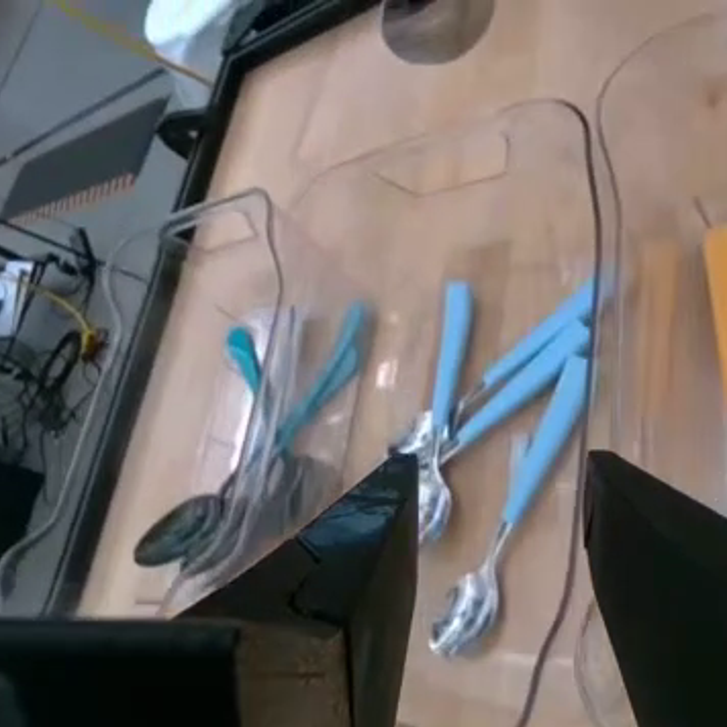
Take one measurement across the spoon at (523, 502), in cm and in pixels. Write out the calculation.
Actual size ~ 15.3 cm
Endpoints: (447, 656), (587, 375)
Size in pixels = sqrt((587 - 447)**2 + (656 - 375)**2) = 314 px
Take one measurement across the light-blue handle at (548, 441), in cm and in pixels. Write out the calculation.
Actual size ~ 8.9 cm
Endpoints: (511, 523), (586, 360)
Size in pixels = sqrt((586 - 511)**2 + (523 - 360)**2) = 179 px
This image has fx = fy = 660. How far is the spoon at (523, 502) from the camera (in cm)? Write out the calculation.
Distance = focal length * actual size / size in pixels = 660 * 15.3 / 314 = 32.2 cm
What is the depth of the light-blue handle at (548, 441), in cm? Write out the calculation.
Distance = focal length * actual size / size in pixels = 660 * 8.9 / 179 = 32.8 cm
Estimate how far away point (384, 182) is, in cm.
49.3
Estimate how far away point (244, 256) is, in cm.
56.7
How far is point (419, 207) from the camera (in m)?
0.462
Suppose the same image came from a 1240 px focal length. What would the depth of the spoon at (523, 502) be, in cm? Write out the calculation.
Distance = focal length * actual size / size in pixels = 1240 * 15.3 / 314 = 60.4 cm
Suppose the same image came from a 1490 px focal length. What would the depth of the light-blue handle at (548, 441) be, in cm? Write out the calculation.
Distance = focal length * actual size / size in pixels = 1490 * 8.9 / 179 = 74.1 cm
